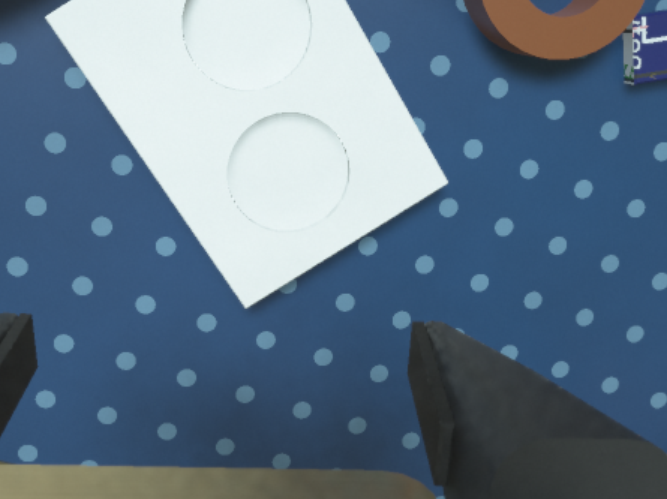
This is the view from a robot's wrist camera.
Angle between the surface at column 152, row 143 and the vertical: 90°
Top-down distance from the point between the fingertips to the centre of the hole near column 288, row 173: 0.026 metres
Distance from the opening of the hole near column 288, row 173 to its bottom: 0.004 metres
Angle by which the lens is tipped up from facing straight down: 20°
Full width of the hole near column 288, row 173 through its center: 0.042 metres
